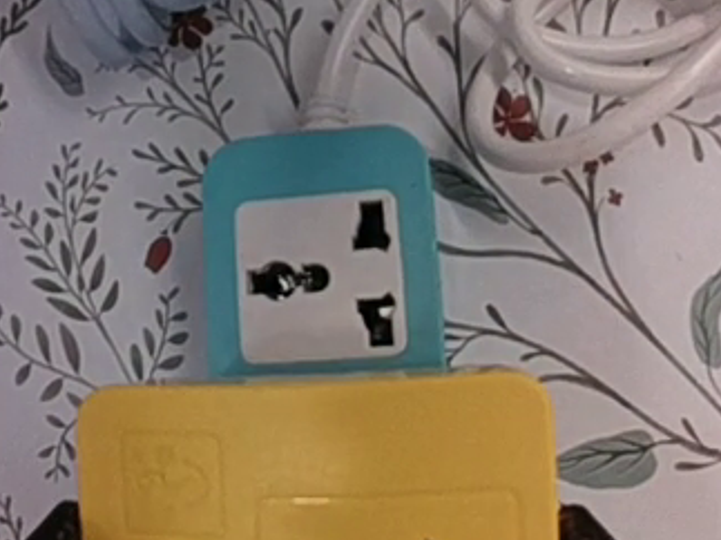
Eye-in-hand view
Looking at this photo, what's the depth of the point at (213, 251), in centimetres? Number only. 15.8
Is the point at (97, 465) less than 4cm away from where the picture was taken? no
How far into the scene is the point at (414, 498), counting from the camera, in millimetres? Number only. 87
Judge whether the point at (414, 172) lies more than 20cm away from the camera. no
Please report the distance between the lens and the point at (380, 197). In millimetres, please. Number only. 156
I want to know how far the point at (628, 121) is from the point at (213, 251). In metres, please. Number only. 0.092
